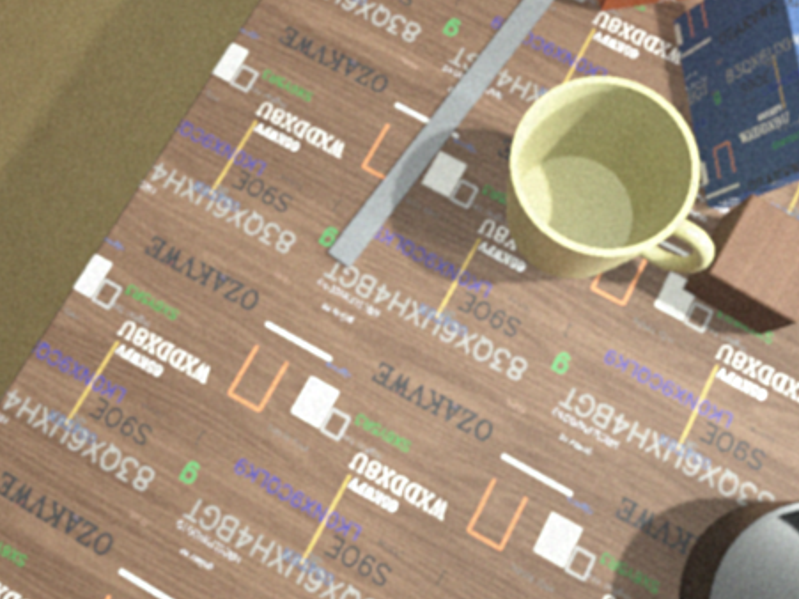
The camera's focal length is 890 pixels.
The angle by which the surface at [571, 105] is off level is 87 deg.
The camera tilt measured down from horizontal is 81 deg.
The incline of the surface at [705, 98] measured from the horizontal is 65 deg.
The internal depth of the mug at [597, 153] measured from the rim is 10.0 cm.
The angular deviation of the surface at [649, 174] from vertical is 5 deg.
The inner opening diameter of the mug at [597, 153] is 9.0 cm.
